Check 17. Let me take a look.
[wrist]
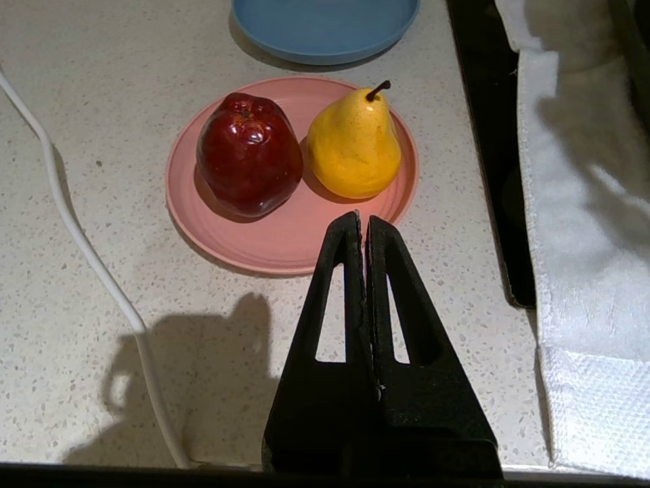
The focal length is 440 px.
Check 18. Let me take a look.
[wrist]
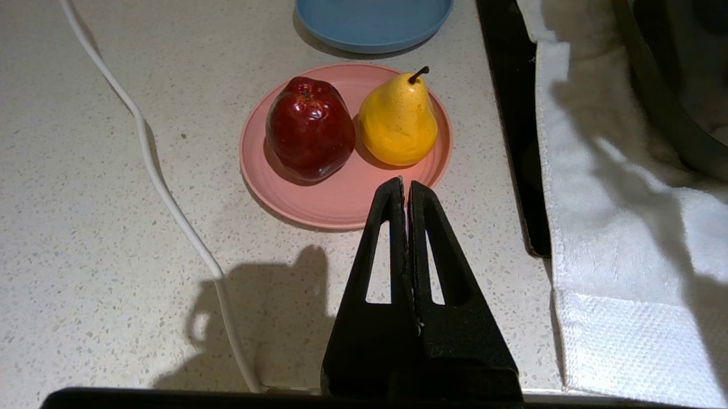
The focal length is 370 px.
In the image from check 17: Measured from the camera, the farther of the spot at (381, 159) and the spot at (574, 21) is the spot at (574, 21).
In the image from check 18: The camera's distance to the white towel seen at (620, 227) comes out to 30 cm.
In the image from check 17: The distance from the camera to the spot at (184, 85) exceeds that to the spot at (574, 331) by 14 cm.
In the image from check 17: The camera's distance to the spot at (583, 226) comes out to 32 cm.
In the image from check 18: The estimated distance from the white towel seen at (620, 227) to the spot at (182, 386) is 36 cm.
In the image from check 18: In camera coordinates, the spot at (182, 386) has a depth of 26 cm.
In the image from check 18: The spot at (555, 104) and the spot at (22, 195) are 52 cm apart.
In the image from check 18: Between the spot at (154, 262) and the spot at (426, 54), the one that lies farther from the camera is the spot at (426, 54).
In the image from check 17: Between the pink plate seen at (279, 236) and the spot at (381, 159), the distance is 9 cm.
